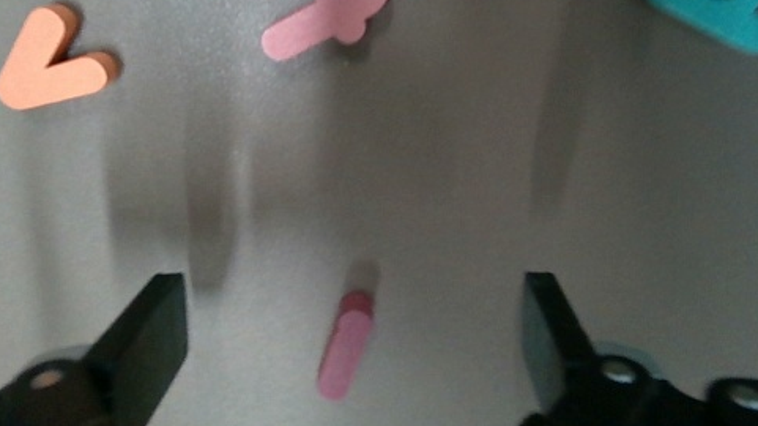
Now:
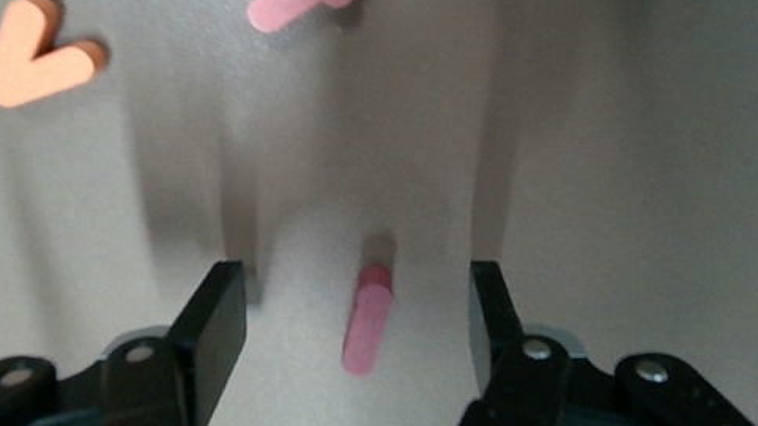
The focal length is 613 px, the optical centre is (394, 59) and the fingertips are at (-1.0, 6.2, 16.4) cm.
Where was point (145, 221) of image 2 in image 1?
[129, 233]
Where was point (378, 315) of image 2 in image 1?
[357, 342]
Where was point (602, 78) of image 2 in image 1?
[594, 129]
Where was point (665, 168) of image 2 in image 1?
[648, 219]
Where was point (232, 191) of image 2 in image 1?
[226, 209]
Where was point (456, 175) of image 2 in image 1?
[444, 212]
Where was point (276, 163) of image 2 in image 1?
[272, 185]
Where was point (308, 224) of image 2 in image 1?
[296, 247]
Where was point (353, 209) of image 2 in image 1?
[342, 235]
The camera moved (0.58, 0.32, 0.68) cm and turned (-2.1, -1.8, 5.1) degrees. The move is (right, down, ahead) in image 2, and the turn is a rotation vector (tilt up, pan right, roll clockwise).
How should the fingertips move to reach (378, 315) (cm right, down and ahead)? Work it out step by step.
Match in image 1: (357, 342)
Lens distortion: small
Corrected for the turn = (357, 342) rotated by (2.1, 1.8, -5.1) degrees = (401, 316)
Parallax in x = 401 − 378 = 23 px
Pixels from centre = 401 − 394 = 7 px
Depth = (focal length × move right − pixels from centre × move ahead) / parallax = (613 × 0.58 − 7 × 0.68) / 23 = (355.54 − 4.76) / 23 = 350.78 / 23 = 15.3 cm
Right of the camera = (x − centre x) × depth / focal length = (378 − 394) × 15.3 / 613 = -0.4 cm
Down from the camera = (y − centre y) × depth / focal length = (315 − 59) × 15.3 / 613 = 6.4 cm
From the fingertips = (right, down, depth) − fingertips = (-0.4, 6.4, 15.3) − (-1.0, 6.2, 16.4) = (0.6, 0.2, -1.1) cm
Between the fingers? yes
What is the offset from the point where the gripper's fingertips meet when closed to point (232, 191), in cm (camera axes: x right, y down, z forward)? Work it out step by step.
Match in image 1: (226, 209)
Lens distortion: small
Corrected for the turn = (226, 209) rotated by (2.1, 1.8, -5.1) degrees = (261, 198)
Parallax in x = 261 − 232 = 29 px
Pixels from centre = 261 − 394 = -133 px
Depth = (focal length × move right − pixels from centre × move ahead) / parallax = (613 × 0.58 − (-133) × 0.68) / 29 = (355.54 − (-90.44)) / 29 = 445.98 / 29 = 15.4 cm
Right of the camera = (x − centre x) × depth / focal length = (232 − 394) × 15.4 / 613 = -4.1 cm
Down from the camera = (y − centre y) × depth / focal length = (191 − 59) × 15.4 / 613 = 3.3 cm
From the fingertips = (right, down, depth) − fingertips = (-4.1, 3.3, 15.4) − (-1.0, 6.2, 16.4) = (-3.1, -2.9, -1.0) cm
Between the fingers? no
